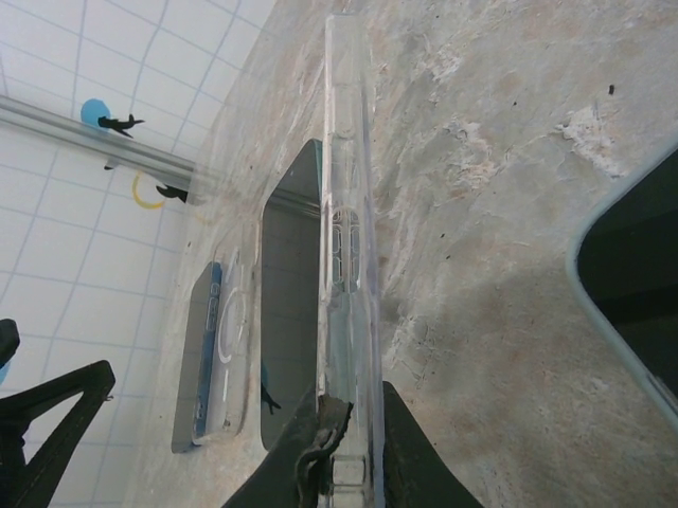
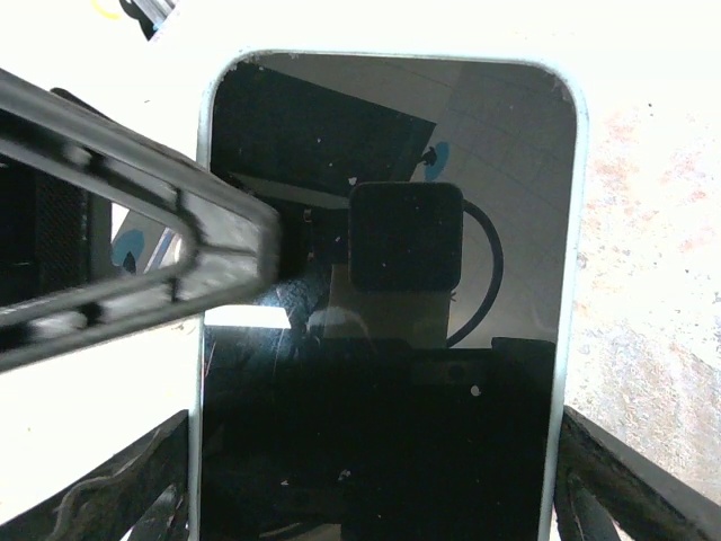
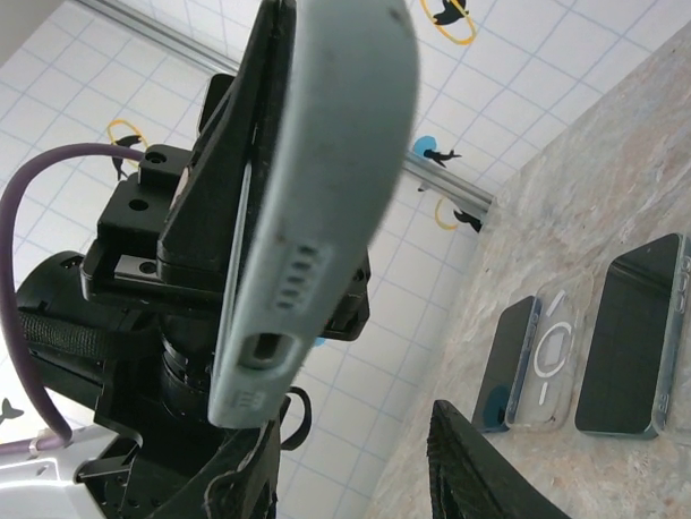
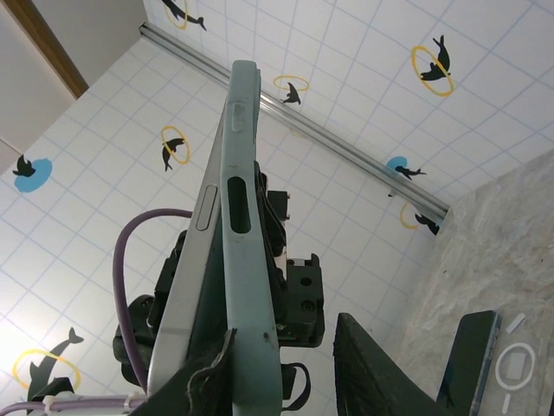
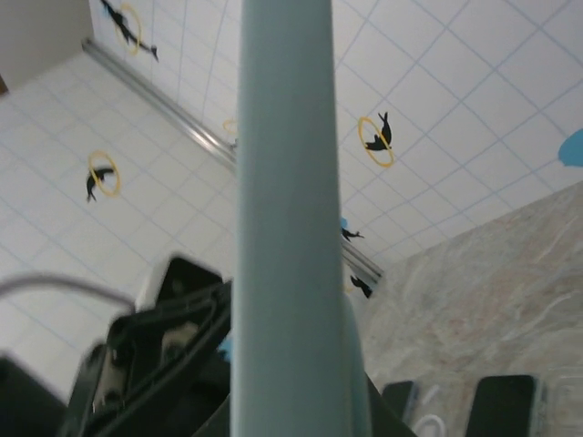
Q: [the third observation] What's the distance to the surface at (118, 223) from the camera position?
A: 154 millimetres
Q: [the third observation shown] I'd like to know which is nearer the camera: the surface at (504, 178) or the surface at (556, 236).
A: the surface at (556, 236)
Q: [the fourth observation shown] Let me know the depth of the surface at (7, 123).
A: 1850 millimetres
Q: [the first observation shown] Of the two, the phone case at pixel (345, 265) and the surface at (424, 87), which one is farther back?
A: the surface at (424, 87)
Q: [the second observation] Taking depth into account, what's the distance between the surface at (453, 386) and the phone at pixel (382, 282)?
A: 26 millimetres
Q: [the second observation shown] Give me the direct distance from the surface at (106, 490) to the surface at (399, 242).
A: 65 millimetres
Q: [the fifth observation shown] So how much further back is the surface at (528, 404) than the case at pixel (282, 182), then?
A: 263 millimetres
